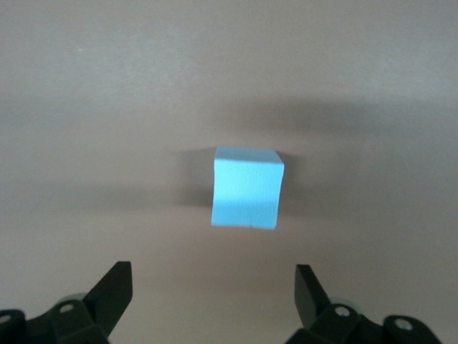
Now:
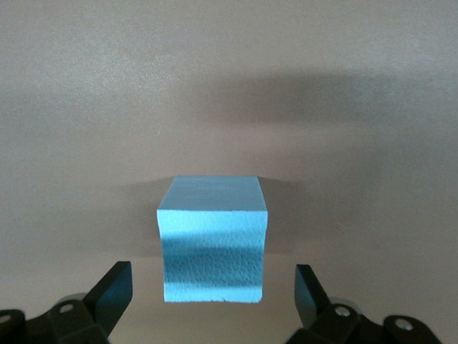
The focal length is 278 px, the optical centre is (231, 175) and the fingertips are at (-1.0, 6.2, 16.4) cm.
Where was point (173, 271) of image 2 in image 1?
[220, 203]
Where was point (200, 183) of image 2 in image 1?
[235, 151]
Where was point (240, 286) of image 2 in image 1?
[263, 217]
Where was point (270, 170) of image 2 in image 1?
[284, 146]
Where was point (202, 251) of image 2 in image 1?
[240, 191]
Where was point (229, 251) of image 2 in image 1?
[257, 191]
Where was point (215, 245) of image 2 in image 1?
[248, 187]
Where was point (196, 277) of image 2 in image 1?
[235, 209]
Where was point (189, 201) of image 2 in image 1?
[233, 158]
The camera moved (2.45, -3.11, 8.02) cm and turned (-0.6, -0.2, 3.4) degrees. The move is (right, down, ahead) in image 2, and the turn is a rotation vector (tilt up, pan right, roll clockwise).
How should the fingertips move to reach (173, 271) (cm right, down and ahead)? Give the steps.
In image 1: (220, 203)
Lens distortion: small
With the camera's turn undone = (220, 203) rotated by (0.6, 0.2, -3.4) degrees = (223, 201)
Disparity in y = 201 - 271 = -70 px
Pixels from centre = 201 - 175 = 26 px
Depth = (focal length * move down - pixels from centre * move ahead) / disparity = (278 * (-3.11) - 26 * 8.02) / (-70) = (-864.58 - 208.52) / (-70) = -1073.1 / (-70) = 15.3 cm
Right of the camera = (x - centre x) * depth / focal length = (173 - 231) * 15.3 / 278 = -3.2 cm
Down from the camera = (y - centre y) * depth / focal length = (271 - 175) * 15.3 / 278 = 5.3 cm
Offset = (right, down, depth) - fingertips = (-3.2, 5.3, 15.3) - (-1.0, 6.2, 16.4) = (-2.2, -0.9, -1.1) cm
Between the fingers? maybe
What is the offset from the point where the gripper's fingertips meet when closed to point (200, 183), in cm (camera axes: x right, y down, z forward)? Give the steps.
In image 1: (235, 151)
Lens distortion: small
With the camera's turn undone = (235, 151) rotated by (0.6, 0.2, -3.4) degrees = (234, 148)
Disparity in y = 148 - 183 = -35 px
Pixels from centre = 148 - 175 = -27 px
Depth = (focal length * move down - pixels from centre * move ahead) / disparity = (278 * (-3.11) - (-27) * 8.02) / (-35) = (-864.58 - (-216.54)) / (-35) = -648.04 / (-35) = 18.5 cm
Right of the camera = (x - centre x) * depth / focal length = (200 - 231) * 18.5 / 278 = -2.1 cm
Down from the camera = (y - centre y) * depth / focal length = (183 - 175) * 18.5 / 278 = 0.5 cm
Offset = (right, down, depth) - fingertips = (-2.1, 0.5, 18.5) - (-1.0, 6.2, 16.4) = (-1.1, -5.7, 2.1) cm
Between the fingers? no
